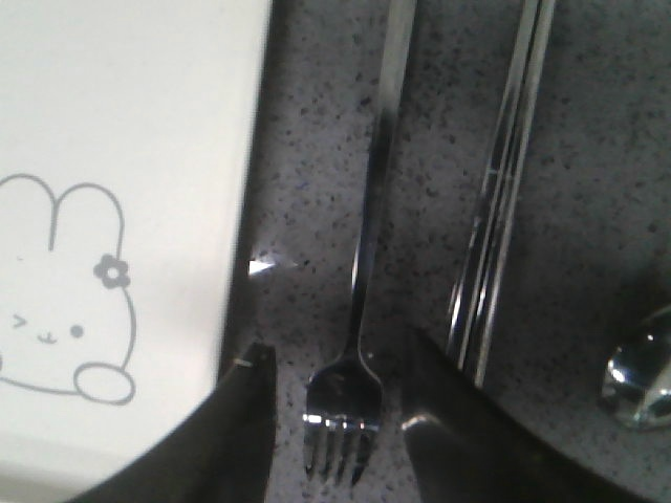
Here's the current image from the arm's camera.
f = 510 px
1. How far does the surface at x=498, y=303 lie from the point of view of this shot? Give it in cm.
16.8
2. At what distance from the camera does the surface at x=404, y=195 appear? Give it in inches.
6.5
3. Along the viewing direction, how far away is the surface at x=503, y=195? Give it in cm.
16.4
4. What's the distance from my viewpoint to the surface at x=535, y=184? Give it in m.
0.164
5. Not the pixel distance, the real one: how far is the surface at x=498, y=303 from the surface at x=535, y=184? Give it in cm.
4.0
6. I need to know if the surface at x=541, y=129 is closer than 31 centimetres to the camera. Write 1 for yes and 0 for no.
1
